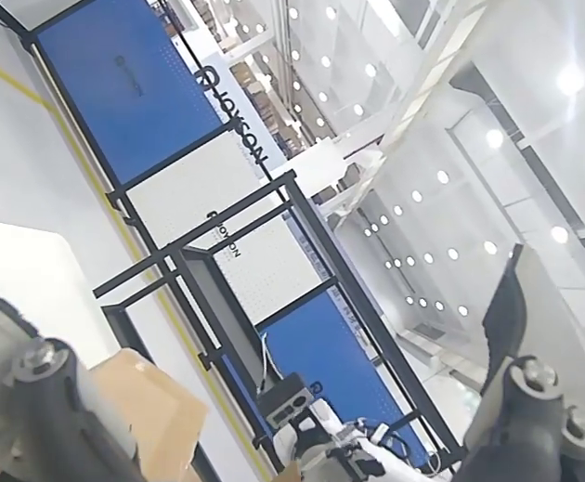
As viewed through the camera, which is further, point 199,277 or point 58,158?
point 58,158

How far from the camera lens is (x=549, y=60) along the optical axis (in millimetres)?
4509

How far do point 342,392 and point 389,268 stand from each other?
10.967 feet

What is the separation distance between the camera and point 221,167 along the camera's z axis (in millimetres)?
3367

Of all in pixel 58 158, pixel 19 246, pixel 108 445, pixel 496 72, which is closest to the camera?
pixel 108 445

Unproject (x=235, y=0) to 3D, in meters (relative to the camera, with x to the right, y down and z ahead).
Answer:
(-0.738, -3.100, 5.604)

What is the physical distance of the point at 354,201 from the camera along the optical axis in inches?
243.36

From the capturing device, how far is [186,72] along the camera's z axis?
11.188 ft

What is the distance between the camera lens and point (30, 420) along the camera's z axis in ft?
0.24

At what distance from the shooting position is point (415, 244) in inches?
251.92

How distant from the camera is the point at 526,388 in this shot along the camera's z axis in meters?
0.08

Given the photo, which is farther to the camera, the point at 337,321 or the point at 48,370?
the point at 337,321

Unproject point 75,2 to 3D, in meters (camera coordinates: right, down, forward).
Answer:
(-1.730, -1.901, 3.435)

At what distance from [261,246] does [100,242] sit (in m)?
1.11

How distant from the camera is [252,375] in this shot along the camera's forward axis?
1.10 metres

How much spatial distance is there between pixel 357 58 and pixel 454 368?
13.969 ft

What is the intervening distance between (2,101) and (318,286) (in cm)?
232.3

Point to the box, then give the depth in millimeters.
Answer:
(136, 402), 458 millimeters
